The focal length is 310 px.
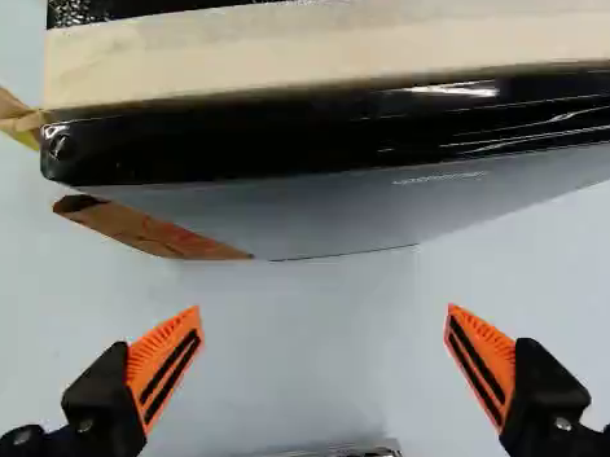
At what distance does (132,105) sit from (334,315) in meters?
0.85

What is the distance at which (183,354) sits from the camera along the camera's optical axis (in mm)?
161

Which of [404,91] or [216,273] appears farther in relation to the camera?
[216,273]

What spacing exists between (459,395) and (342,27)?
1.02m

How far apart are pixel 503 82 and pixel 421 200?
139mm

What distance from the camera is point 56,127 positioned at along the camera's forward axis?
0.581 ft

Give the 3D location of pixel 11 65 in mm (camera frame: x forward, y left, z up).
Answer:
(1110, 998, 554)

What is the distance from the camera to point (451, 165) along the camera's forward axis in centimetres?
20.0

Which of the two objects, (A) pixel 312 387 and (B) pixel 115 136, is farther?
(A) pixel 312 387

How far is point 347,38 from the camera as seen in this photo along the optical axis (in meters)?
0.18

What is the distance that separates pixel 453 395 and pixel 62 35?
108.9 centimetres

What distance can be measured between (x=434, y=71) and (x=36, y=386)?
1.30 m

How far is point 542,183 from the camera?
0.29 m

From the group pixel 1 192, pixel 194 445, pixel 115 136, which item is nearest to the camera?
pixel 115 136

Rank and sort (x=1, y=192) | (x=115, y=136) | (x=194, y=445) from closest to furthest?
1. (x=115, y=136)
2. (x=194, y=445)
3. (x=1, y=192)

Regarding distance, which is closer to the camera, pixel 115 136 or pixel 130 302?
pixel 115 136

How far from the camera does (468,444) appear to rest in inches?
33.52

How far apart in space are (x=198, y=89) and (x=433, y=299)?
92.7 centimetres

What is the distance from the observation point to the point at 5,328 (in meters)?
0.97

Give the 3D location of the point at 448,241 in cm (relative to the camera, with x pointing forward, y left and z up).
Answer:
(95.6, -45.5, -4.2)

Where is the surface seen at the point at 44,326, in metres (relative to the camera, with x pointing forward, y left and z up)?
(0.965, 0.795, -0.303)

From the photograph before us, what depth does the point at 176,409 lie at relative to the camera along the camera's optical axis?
91.0 centimetres

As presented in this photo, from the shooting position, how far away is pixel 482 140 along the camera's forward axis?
0.18 meters
